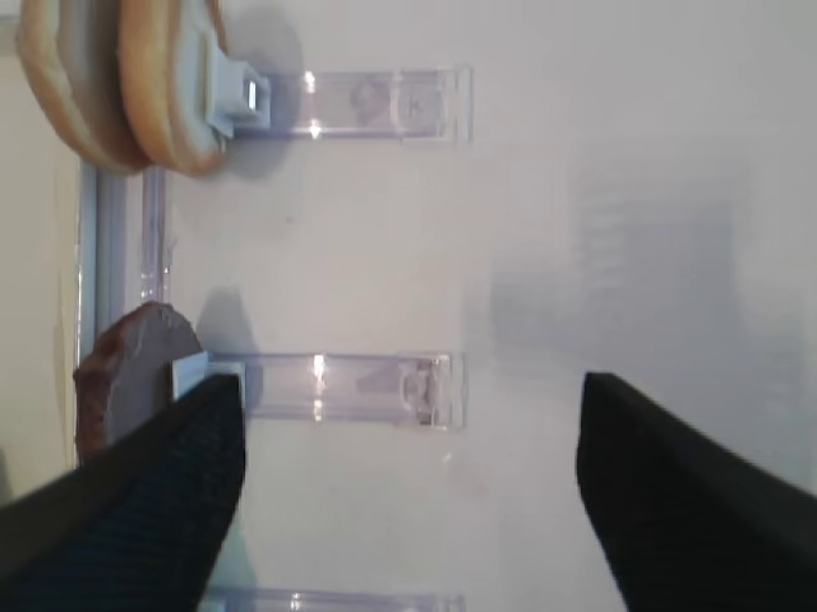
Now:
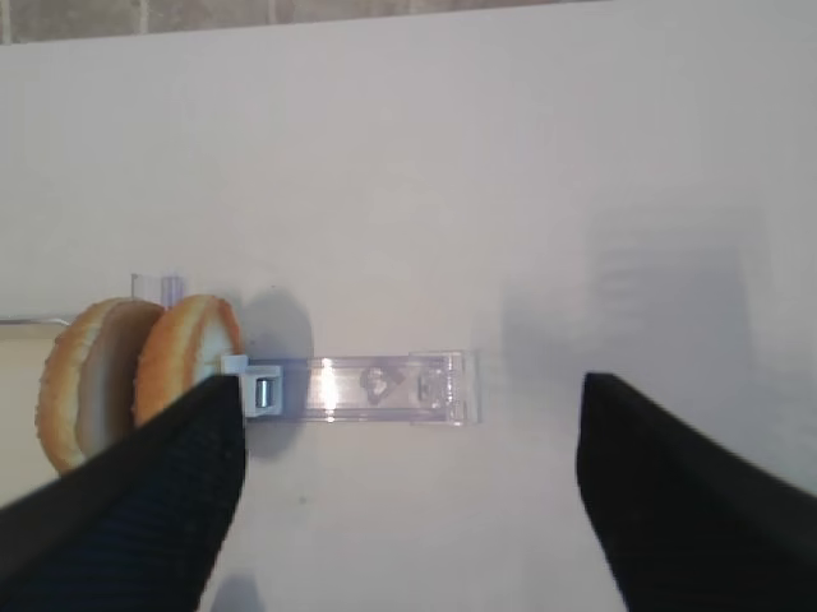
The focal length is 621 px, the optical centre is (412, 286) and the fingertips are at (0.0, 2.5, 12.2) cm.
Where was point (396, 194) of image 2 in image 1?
out of view
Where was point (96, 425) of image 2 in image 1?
[79, 49]
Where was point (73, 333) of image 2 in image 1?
out of view
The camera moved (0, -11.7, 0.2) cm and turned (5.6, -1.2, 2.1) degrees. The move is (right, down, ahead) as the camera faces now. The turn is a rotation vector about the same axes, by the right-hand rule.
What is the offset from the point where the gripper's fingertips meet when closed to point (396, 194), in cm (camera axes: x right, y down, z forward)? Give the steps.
Same point in image 1: out of view, so can't triangulate
Depth by eye ≈ 34.0 cm
Right of the camera = (x − centre x) × depth ÷ focal length = (396 − 412) × 34.0 ÷ 621 = -0.9 cm
Down from the camera = (y − centre y) × depth ÷ focal length = (194 − 286) × 34.0 ÷ 621 = -5.0 cm
From the fingertips = (right, down, depth) − fingertips = (-0.9, -5.0, 34.0) − (0.0, 2.5, 12.2) = (-0.9, -7.5, 21.8) cm
Would the fingertips close on that exact spot? no
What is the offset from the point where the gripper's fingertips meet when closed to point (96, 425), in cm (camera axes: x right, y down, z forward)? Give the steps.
Same point in image 1: (79, 49)
Lens distortion: small
Without the rotation = (79, 49) rotated by (-5.6, 1.2, -2.1) degrees = (98, 130)
Disparity in y = 130 − 425 = -295 px
Pixels from centre = 130 − 286 = -156 px
Depth = (focal length × move down − pixels from centre × move ahead) ÷ disparity = (621 × (-11.7) − (-156) × 0.2) ÷ (-295) = (-7265.7 − (-31.2)) ÷ (-295) = -7234.5 ÷ (-295) = 24.5 cm
Right of the camera ≈ -12.3 cm
Down from the camera ≈ 5.4 cm
From the fingertips = (right, down, depth) − fingertips = (-12.3, 5.4, 24.5) − (0.0, 2.5, 12.2) = (-12.3, 2.9, 12.3) cm
Would the fingertips close on that exact spot? no
